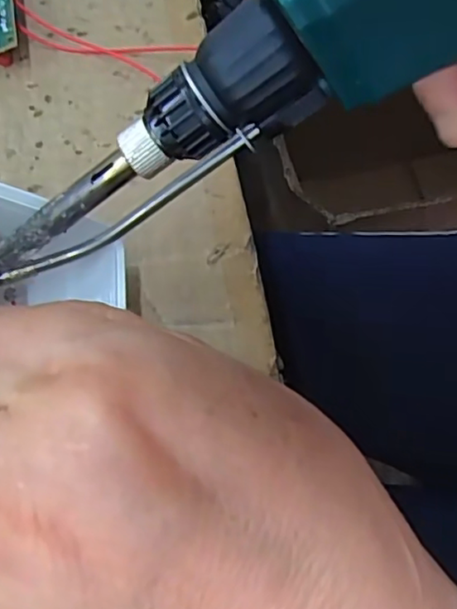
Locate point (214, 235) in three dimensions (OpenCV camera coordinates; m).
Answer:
(-0.005, -0.023, 0.203)

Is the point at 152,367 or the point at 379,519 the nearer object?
the point at 152,367

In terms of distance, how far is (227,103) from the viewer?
0.132 metres

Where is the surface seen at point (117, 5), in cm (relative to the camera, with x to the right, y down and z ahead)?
(-4.3, -11.7, 23.6)

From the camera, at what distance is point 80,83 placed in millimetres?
223

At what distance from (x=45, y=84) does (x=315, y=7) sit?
0.451ft

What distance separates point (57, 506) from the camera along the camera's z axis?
9.1 centimetres

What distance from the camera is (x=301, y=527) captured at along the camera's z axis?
4.32 inches

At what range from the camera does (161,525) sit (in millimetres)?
95

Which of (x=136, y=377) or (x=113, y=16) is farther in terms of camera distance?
(x=113, y=16)

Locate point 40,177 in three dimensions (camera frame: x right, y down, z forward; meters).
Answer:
(-0.064, -0.043, 0.208)

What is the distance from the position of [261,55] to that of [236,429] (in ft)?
0.245

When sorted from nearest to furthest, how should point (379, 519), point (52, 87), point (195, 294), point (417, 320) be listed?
point (379, 519) → point (195, 294) → point (52, 87) → point (417, 320)

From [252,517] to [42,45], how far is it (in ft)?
0.635

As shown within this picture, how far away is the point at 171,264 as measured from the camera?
7.83 inches

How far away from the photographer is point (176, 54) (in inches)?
8.81

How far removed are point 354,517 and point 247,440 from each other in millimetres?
28

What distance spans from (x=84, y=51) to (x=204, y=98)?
11.8 cm

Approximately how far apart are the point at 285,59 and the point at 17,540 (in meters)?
0.101

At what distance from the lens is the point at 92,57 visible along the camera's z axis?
0.226 metres

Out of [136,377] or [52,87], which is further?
[52,87]

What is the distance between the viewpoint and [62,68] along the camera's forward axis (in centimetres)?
22.4

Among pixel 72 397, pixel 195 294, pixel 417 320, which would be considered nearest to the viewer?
pixel 72 397
